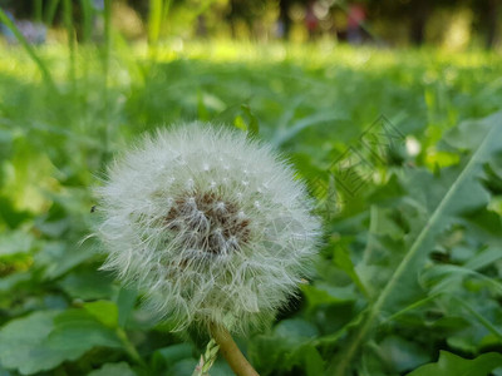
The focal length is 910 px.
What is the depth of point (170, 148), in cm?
19.1
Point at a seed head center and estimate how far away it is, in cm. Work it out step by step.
Position in the image: (207, 223)
Edge pixels: (167, 212), (250, 235)
Span in the image = √((250 − 167)² + (235 − 212)²) = 86 px
Physical span ≈ 1.7 cm
Distance from the camera = focal length × physical span / span in the image = 910 × 1.7 / 86 = 18.0 cm
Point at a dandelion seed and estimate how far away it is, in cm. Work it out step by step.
Position in the image: (208, 227)
Edge pixels: (111, 167), (299, 282)
Span in the image = √((299 − 111)² + (282 − 167)²) = 220 px
Physical span ≈ 4.4 cm
Distance from the camera = focal length × physical span / span in the image = 910 × 4.4 / 220 = 18.2 cm
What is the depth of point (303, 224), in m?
0.187
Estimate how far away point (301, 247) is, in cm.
18.6
